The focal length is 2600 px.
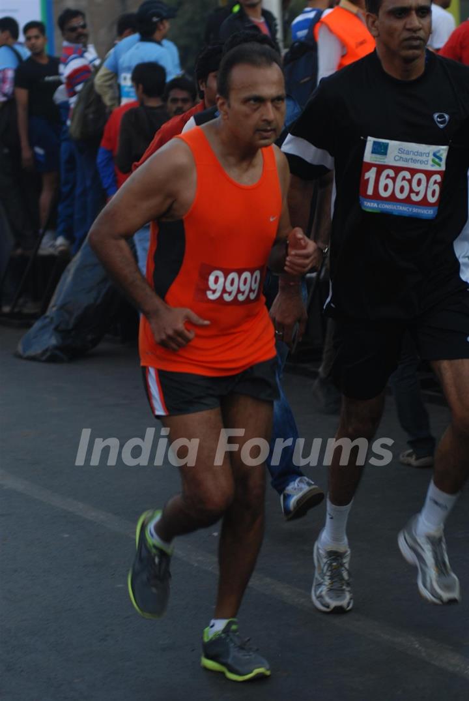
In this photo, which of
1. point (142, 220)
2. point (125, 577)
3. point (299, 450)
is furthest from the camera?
point (299, 450)

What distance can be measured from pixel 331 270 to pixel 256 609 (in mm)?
1201

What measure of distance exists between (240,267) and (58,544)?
3.04m

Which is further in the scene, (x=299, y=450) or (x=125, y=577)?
(x=299, y=450)

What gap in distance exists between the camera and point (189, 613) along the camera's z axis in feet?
29.4

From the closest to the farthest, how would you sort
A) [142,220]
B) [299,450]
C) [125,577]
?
[142,220]
[125,577]
[299,450]

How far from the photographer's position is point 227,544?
8000mm

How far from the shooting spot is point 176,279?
780cm

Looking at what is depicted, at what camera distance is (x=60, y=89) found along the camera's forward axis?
910 inches

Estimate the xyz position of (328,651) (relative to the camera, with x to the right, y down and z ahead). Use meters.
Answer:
(0.30, 0.95, 8.19)

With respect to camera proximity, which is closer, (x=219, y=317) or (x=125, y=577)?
(x=219, y=317)

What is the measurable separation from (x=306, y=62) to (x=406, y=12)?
7845mm

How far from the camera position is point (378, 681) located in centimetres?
769

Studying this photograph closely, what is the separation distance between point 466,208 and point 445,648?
1509 mm

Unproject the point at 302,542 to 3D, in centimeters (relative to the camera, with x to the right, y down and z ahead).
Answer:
(28, 78, 1062)

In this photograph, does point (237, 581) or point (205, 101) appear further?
point (205, 101)

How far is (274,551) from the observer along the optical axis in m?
10.4

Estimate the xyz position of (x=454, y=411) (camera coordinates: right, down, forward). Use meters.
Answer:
(0.70, 0.20, 8.28)

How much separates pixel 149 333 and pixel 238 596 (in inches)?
33.7

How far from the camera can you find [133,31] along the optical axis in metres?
22.5

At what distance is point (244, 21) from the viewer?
62.4 ft

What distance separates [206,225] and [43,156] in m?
16.6

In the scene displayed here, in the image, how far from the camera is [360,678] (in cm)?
775
